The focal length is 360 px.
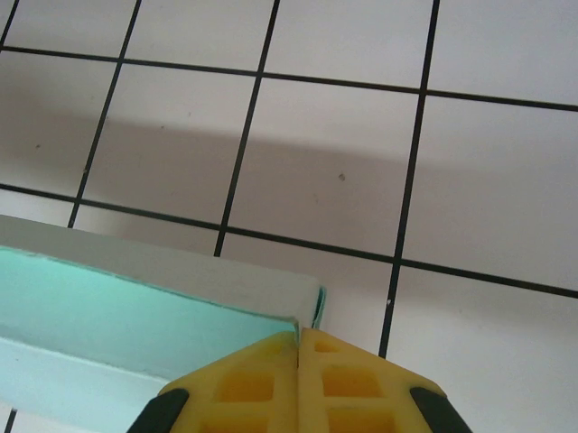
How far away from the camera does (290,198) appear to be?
0.21 metres

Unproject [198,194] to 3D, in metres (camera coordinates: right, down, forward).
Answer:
(-0.055, -0.016, 0.215)

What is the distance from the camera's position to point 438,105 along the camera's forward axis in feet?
0.67

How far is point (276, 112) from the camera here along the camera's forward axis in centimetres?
21.8

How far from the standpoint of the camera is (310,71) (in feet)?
0.72

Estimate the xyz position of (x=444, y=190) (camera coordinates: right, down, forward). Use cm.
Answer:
(8.6, -1.6, 19.5)

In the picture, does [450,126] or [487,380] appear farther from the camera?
[450,126]

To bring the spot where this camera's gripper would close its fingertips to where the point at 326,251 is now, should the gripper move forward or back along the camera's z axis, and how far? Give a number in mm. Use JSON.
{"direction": "forward", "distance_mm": 105}

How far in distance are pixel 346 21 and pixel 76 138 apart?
192mm

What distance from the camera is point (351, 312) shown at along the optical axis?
0.19 meters

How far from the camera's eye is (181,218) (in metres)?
0.21

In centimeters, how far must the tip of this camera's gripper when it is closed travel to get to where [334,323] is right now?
10.2

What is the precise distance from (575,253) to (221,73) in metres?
0.23

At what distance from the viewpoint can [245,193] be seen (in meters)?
0.21

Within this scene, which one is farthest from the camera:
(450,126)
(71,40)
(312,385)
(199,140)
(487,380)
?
(71,40)

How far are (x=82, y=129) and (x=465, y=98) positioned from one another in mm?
241

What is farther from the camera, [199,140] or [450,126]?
[199,140]

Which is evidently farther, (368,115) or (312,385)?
(368,115)

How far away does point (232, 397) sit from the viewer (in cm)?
7.2

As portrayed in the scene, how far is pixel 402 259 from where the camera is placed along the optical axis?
0.19m

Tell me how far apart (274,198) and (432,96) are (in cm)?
10.9

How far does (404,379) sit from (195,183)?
7.02 inches

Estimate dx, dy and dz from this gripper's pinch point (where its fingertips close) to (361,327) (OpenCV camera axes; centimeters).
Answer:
(3.6, 2.2, 9.5)

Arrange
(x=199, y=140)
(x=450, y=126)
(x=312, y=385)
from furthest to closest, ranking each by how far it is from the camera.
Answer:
(x=199, y=140) > (x=450, y=126) > (x=312, y=385)

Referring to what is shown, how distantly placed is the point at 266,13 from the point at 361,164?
0.12 meters

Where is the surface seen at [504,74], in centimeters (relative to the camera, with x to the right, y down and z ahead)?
(12.3, -8.4, 20.2)

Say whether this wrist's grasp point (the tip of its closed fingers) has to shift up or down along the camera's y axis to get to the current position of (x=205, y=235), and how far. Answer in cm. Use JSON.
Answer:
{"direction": "up", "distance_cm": 2.5}
